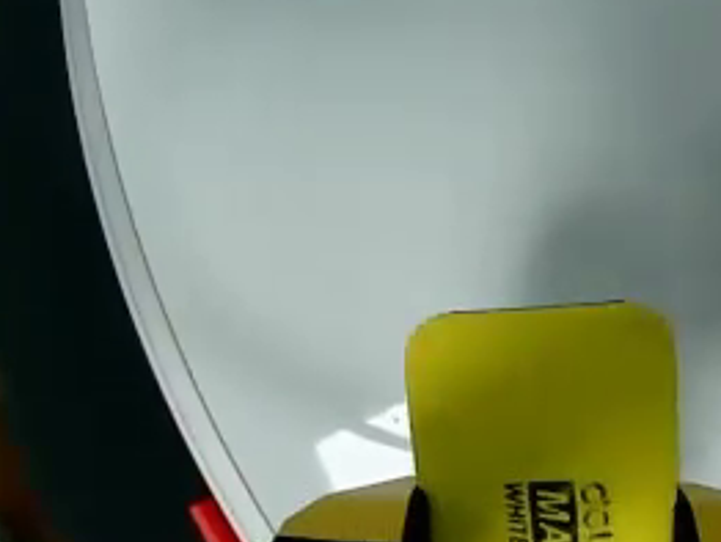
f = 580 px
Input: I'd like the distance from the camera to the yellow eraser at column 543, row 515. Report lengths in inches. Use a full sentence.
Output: From the viewpoint of this photo, the yellow eraser at column 543, row 515 is 3.6 in away.
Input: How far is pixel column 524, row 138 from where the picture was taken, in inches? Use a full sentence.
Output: From where the picture was taken, pixel column 524, row 138 is about 7.5 in away.
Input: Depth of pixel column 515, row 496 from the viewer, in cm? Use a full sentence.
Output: Relative to the camera, pixel column 515, row 496 sits at a depth of 9.4 cm.
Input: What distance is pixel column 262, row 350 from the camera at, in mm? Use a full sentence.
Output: In camera coordinates, pixel column 262, row 350 has a depth of 219 mm.
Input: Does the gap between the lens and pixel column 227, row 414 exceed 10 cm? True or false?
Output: true
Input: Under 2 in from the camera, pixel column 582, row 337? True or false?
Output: false
